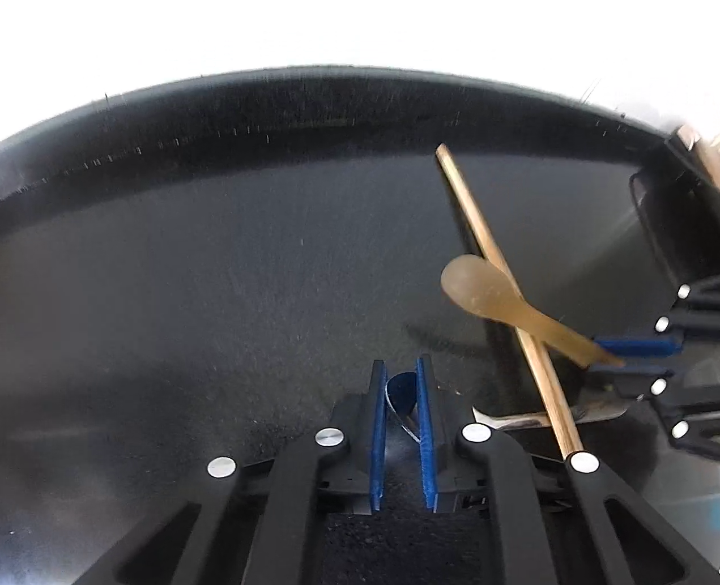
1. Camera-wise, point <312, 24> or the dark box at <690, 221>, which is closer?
point <312, 24>
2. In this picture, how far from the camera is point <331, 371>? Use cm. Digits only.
15.7
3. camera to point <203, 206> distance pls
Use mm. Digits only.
177
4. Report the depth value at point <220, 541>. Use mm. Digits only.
47
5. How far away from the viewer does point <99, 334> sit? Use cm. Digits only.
13.5
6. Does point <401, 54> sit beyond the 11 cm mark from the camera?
yes
